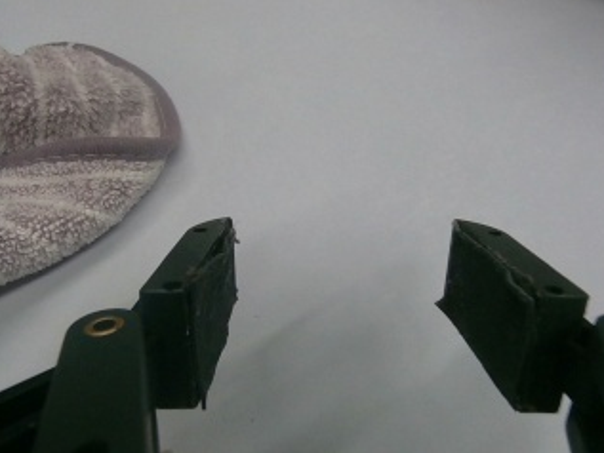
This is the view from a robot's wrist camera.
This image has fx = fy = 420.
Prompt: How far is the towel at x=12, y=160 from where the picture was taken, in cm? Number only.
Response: 14

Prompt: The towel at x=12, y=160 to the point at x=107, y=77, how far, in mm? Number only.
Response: 52

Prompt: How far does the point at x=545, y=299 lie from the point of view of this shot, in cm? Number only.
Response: 7

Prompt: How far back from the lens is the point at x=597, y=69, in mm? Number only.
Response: 232

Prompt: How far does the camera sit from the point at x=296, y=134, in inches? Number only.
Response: 7

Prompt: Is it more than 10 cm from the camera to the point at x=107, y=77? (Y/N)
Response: Y

